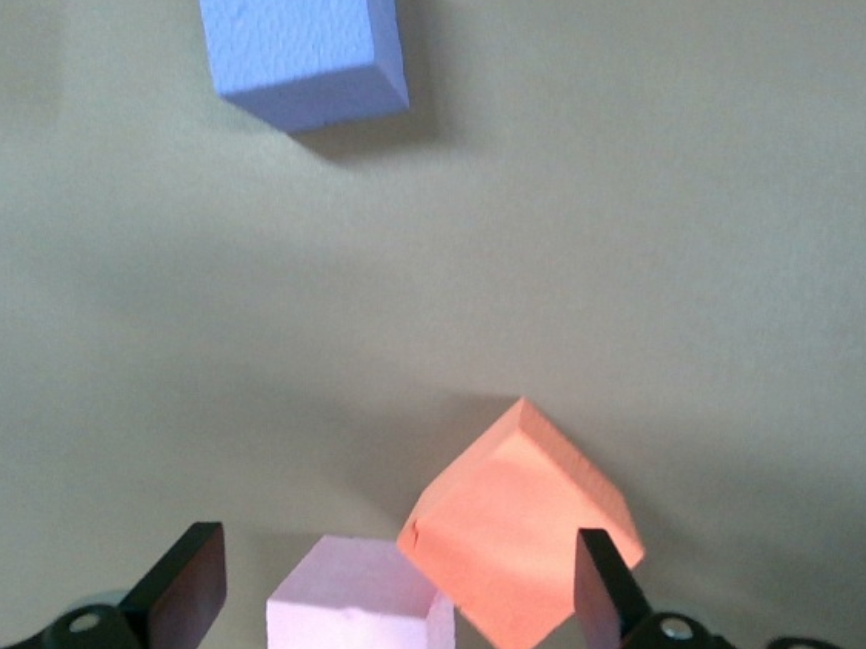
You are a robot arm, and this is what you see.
To line the gripper up with the purple block at pixel x=360, y=625 along the image's horizontal axis, should it move left or right?

Left

To come in line with the stationary gripper, must the orange block at pixel x=489, y=532 move to the left? Return a boolean.

True

Moving the gripper 4 inches ahead, are its fingertips left short of the purple block at pixel x=360, y=625? Return a boolean.

False

